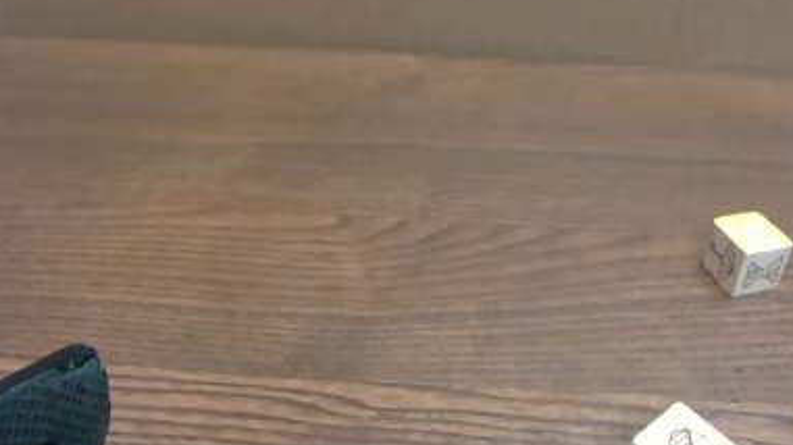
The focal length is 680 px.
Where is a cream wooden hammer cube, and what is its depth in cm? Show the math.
Pixel: (746, 256)
Edge pixels: (714, 221), (778, 284)
Apparent size = √((778 − 714)² + (284 − 221)²) = 90 px
Actual size ≈ 4.7 cm
Depth = focal length × actual size ÷ apparent size = 680 × 4.7 ÷ 90 = 35.5 cm
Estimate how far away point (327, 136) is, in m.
0.486
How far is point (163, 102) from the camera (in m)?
0.526
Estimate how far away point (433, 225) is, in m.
0.399
